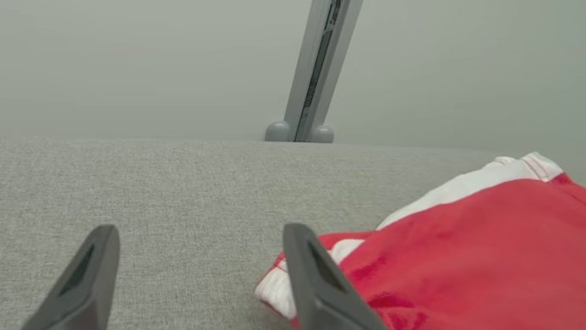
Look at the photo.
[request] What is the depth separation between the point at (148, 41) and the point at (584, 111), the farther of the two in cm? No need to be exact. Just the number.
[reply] 28
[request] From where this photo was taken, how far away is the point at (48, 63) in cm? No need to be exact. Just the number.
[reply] 55
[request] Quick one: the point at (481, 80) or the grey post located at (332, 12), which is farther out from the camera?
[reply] point at (481, 80)
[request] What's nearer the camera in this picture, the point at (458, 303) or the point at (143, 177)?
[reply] point at (458, 303)
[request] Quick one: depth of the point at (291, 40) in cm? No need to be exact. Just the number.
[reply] 64
